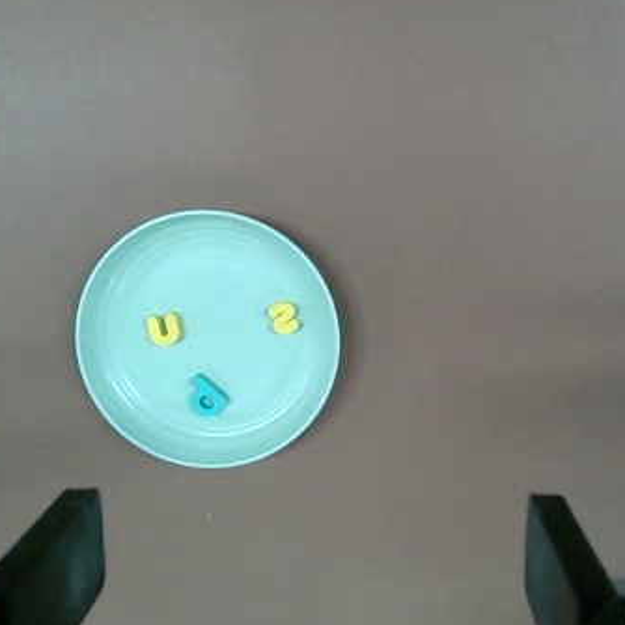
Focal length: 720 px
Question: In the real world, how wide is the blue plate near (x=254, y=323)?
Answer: Looks like 20 cm.

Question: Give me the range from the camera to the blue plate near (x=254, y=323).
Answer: It's about 56 cm away.

